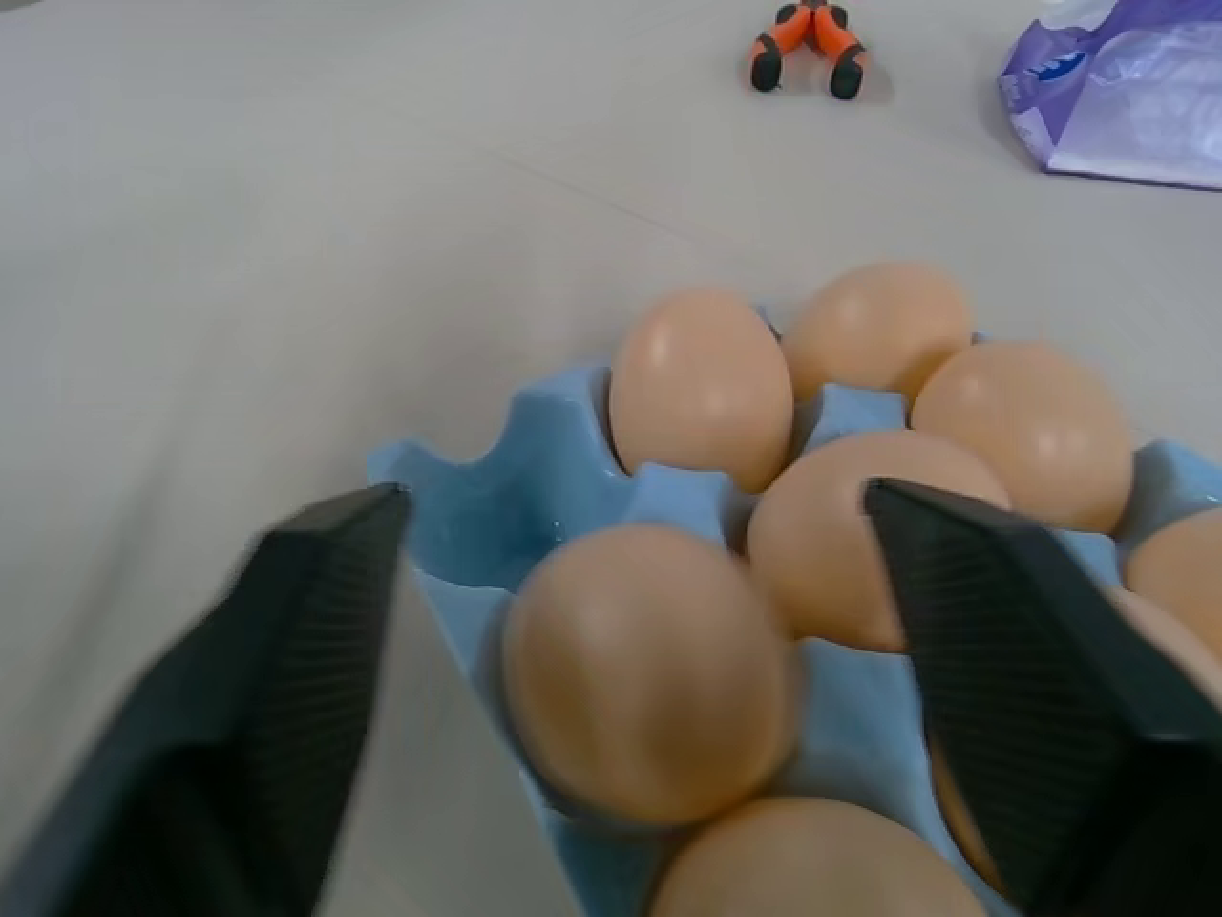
- For the egg at column 650, row 669, is its width over 7 cm?
A. Yes B. No
- B.
- Depth to the egg at column 650, row 669, please.
A. 11 cm B. 19 cm
- A.
